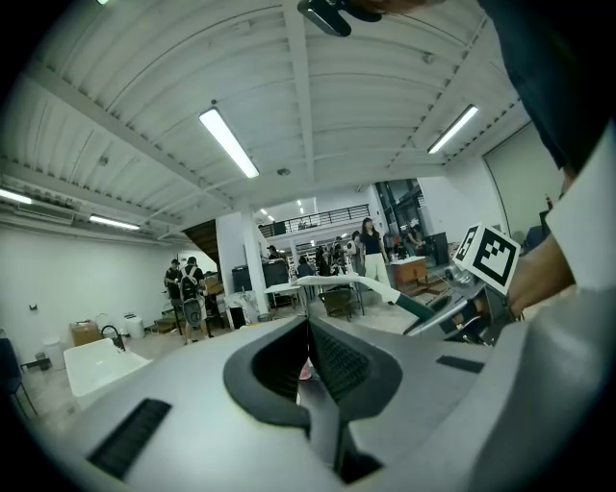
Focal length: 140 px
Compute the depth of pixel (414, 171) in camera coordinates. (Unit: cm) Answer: Close to 295.4 cm.
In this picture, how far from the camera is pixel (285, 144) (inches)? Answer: I'd say 74.9 in.
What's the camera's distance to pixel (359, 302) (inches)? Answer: 104.4 in or so.
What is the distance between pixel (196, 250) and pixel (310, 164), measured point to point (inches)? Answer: Roughly 197.9 in.
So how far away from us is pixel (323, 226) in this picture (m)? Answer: 4.543 m or so.
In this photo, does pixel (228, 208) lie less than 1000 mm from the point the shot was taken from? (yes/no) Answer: No
